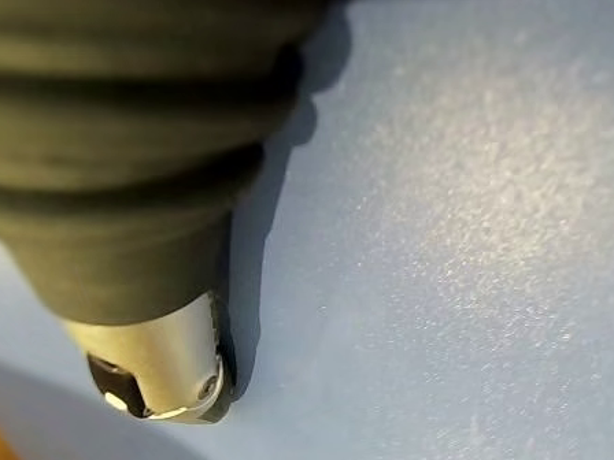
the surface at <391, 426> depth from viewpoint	99 mm
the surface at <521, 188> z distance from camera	63 mm
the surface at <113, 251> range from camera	86 mm
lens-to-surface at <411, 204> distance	73 mm
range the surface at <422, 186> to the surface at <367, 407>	57 mm
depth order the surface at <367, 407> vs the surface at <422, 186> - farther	the surface at <367, 407>
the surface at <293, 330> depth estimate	98 mm
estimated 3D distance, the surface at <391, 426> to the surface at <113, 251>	73 mm
